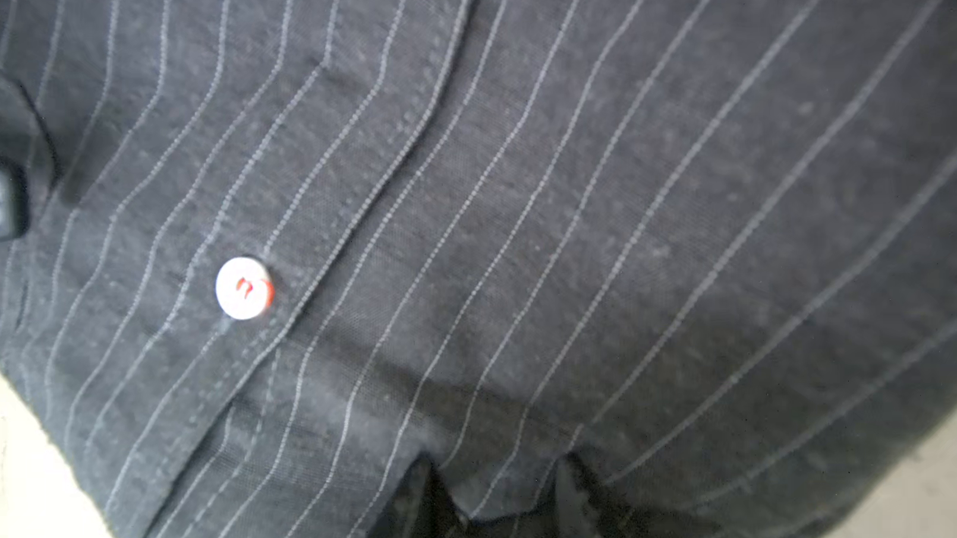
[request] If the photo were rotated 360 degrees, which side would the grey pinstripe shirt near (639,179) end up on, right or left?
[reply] Right
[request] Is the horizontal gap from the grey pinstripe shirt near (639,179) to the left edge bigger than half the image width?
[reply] Yes
